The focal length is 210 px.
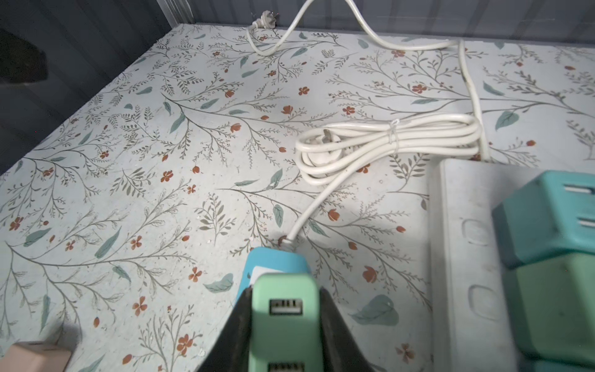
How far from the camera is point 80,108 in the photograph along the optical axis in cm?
38.8

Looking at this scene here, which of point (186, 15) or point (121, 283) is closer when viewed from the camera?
point (121, 283)

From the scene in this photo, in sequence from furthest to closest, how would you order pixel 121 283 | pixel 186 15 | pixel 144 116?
pixel 186 15 > pixel 144 116 > pixel 121 283

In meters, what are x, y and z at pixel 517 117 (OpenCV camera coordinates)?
(0.242, -0.062, 0.218)

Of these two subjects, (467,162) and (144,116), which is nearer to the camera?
(467,162)

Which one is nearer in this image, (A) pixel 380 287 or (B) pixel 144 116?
(A) pixel 380 287

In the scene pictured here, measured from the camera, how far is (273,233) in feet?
0.667

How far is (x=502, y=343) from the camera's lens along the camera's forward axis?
4.56 inches

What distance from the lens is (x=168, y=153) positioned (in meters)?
0.285

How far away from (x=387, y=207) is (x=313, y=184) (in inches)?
2.89

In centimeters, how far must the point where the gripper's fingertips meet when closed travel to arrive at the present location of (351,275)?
9.9

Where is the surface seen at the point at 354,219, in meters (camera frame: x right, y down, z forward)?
(0.064, 0.034, 0.196)

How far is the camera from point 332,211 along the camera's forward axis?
0.666 feet

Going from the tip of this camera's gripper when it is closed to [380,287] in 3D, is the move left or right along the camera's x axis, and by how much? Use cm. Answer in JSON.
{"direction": "right", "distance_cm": 7.6}

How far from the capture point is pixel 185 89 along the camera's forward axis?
0.356 meters

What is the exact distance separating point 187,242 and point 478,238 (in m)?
0.245

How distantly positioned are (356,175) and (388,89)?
0.133 metres

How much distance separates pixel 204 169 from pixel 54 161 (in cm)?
26.8

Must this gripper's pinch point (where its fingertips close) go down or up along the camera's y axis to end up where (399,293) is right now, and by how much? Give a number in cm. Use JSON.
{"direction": "down", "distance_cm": 3.1}

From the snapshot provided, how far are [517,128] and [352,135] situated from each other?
165 millimetres

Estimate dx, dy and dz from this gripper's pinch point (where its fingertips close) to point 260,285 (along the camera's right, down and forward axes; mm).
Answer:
(-9, -13, -15)

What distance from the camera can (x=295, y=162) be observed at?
240 mm

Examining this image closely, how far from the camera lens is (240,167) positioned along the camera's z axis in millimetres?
250

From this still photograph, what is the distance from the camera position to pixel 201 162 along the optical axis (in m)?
0.266

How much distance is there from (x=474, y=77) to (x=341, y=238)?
10.04 inches

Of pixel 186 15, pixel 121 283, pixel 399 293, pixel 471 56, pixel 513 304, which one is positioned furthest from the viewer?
pixel 186 15

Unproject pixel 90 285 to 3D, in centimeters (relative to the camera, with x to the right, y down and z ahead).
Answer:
(-19.8, 9.9, 21.1)
